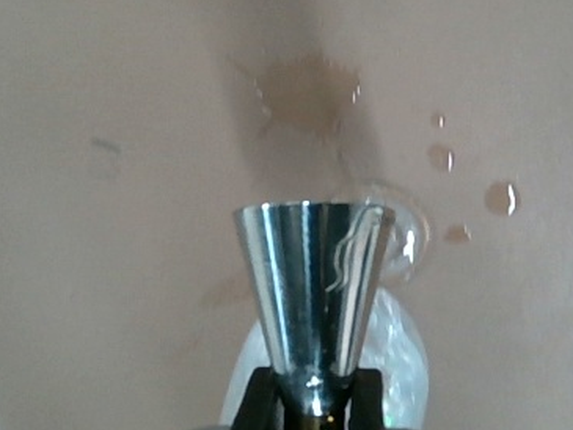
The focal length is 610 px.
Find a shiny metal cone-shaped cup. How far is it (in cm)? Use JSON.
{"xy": [314, 253], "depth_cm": 13.5}
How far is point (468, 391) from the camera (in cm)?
40.6
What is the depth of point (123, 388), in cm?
45.1
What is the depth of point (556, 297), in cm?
37.2
